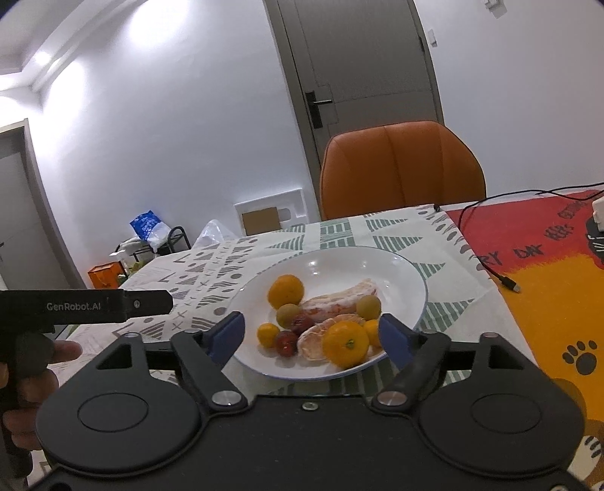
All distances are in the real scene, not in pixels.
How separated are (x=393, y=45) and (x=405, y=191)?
122.0 centimetres

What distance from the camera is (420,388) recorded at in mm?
59

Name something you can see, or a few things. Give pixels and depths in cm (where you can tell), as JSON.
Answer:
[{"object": "black cable", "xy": [491, 272]}, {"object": "white plate", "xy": [396, 272], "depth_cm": 30.2}]

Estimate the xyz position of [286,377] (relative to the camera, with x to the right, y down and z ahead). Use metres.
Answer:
(-0.018, 0.096, 0.196)

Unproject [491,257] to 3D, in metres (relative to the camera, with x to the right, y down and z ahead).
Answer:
(0.250, 0.011, 0.331)

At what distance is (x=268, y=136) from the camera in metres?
1.660

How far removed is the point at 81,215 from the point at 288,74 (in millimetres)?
2230

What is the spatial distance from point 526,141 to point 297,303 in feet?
3.377

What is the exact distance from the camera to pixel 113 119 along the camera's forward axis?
5.331 feet

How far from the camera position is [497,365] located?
71mm

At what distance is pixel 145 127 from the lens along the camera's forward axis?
1.656 m

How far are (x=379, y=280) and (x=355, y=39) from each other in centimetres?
167.3

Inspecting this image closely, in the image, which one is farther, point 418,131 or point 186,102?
point 186,102

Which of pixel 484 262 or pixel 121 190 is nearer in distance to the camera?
pixel 484 262

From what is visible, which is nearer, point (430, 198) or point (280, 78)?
point (430, 198)

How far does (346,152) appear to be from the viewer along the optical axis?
754 millimetres

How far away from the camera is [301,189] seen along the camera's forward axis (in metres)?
1.773

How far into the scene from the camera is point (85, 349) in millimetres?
334
